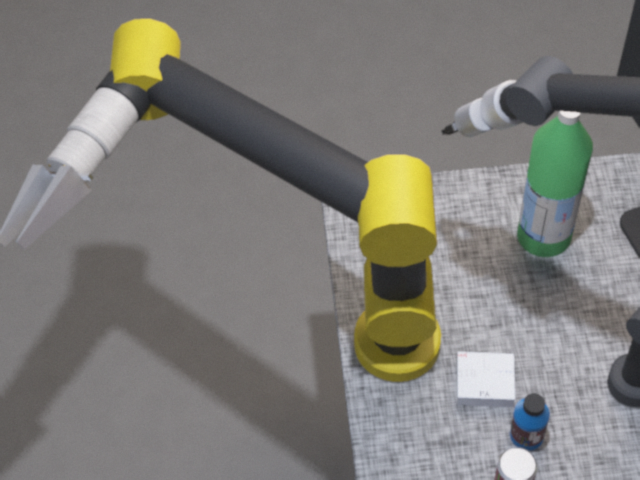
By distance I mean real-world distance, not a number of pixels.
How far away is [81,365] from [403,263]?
1264 millimetres

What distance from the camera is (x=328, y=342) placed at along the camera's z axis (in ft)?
9.099

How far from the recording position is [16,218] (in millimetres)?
1759

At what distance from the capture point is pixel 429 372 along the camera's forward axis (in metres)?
1.938

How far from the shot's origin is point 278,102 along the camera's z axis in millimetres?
3162

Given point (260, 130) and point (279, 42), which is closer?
point (260, 130)

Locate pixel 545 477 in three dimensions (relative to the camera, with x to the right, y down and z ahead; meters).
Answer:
(0.322, 0.339, 1.837)

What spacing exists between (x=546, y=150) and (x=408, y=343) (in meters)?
0.343

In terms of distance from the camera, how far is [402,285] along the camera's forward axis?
1.755 metres

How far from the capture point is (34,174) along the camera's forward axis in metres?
1.782

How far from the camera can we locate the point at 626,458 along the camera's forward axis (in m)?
1.851

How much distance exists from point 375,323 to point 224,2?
1.751 meters

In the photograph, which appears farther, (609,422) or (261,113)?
(609,422)

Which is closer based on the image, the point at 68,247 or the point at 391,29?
the point at 68,247

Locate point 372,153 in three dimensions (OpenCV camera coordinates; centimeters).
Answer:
(12.5, -20.6, 306.4)

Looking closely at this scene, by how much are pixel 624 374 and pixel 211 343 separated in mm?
1131

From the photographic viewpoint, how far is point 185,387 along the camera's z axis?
2.720 metres

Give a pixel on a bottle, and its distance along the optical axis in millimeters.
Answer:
(554,185), 1895 millimeters
